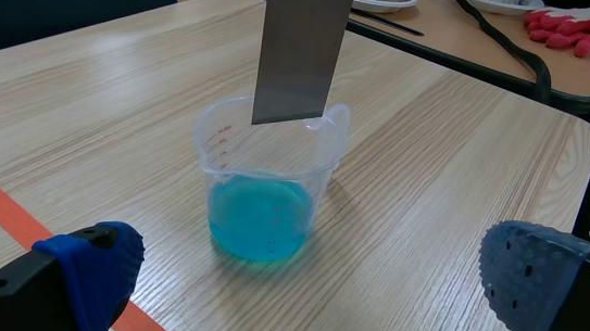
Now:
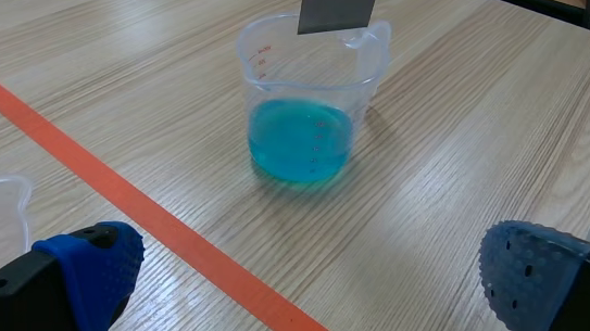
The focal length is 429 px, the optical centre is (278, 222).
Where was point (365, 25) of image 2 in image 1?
[320, 115]
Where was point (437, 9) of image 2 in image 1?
[400, 79]
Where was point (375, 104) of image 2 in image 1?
[338, 176]
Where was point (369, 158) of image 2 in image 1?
[331, 234]
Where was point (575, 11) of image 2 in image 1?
[527, 85]
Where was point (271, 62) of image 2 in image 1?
[232, 140]
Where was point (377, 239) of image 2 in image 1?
[336, 322]
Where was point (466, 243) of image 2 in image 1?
[425, 325]
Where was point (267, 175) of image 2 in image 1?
[226, 252]
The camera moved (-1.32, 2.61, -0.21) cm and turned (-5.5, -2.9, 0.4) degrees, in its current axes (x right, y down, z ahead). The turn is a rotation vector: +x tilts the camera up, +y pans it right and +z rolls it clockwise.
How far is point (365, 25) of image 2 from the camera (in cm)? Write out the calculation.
In image 1: (320, 115)
Lens distortion: small
Corrected for the turn = (320, 115) rotated by (5.5, 2.9, -0.4) degrees = (343, 69)
Shift in y = 69 - 25 = 44 px
Pixels from centre = 69 - 222 = -153 px
Depth = (focal length × move down - pixels from centre × move ahead) / shift = (429 × 2.61 - (-153) × (-0.21)) / 44 = (1119.69 - 32.13) / 44 = 1087.56 / 44 = 24.7 cm
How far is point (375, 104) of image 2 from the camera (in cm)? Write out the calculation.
In image 1: (338, 176)
Lens distortion: small
Corrected for the turn = (338, 176) rotated by (5.5, 2.9, -0.4) degrees = (361, 133)
Shift in y = 133 - 104 = 29 px
Pixels from centre = 133 - 222 = -89 px
Depth = (focal length × move down - pixels from centre × move ahead) / shift = (429 × 2.61 - (-89) × (-0.21)) / 29 = (1119.69 - 18.69) / 29 = 1101 / 29 = 38.0 cm
